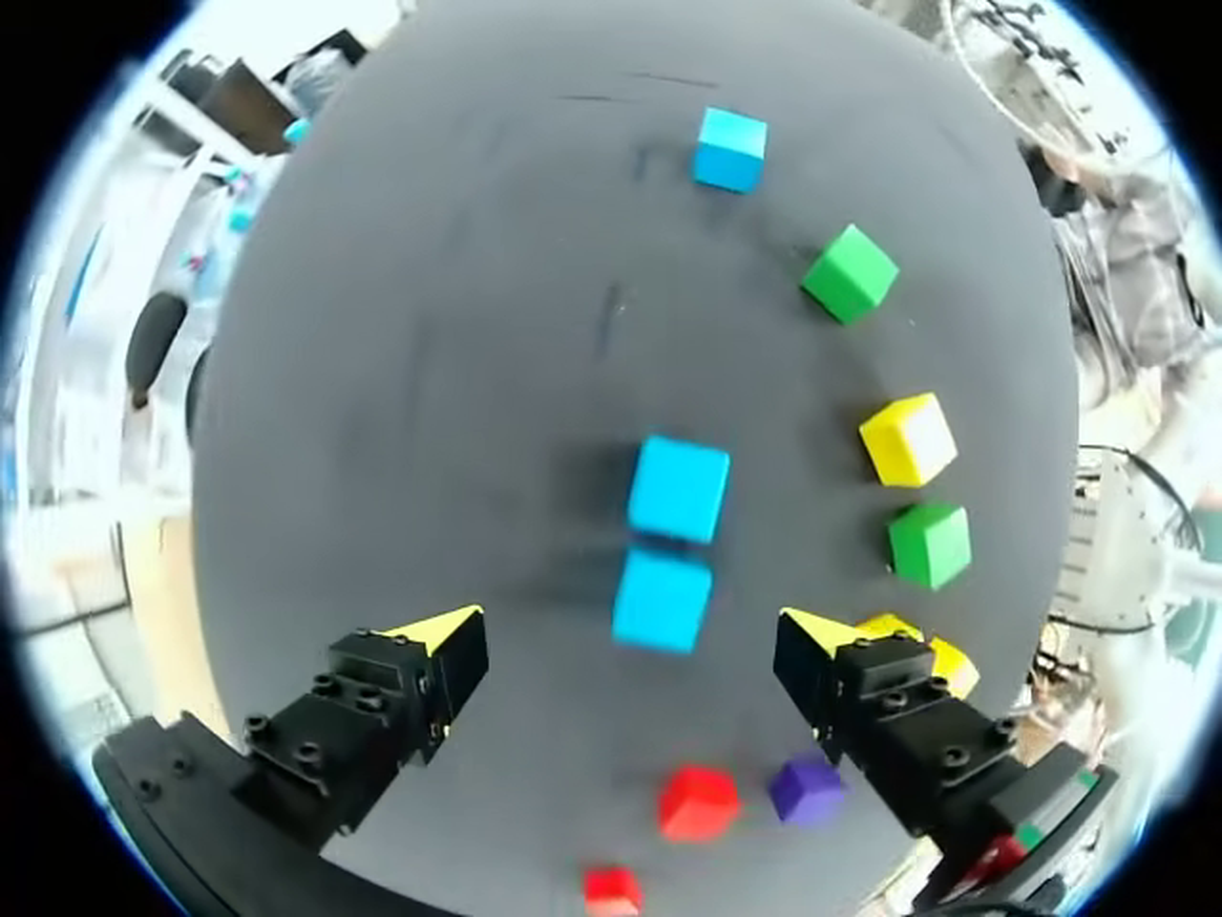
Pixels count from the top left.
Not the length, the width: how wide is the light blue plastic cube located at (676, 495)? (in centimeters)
about 3.1 cm
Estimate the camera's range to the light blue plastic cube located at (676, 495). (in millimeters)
about 138 mm
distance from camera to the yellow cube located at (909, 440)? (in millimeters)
about 135 mm
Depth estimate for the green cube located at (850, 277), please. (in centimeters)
about 13.6 cm
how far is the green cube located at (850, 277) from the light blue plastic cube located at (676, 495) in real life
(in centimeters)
about 11.6 cm
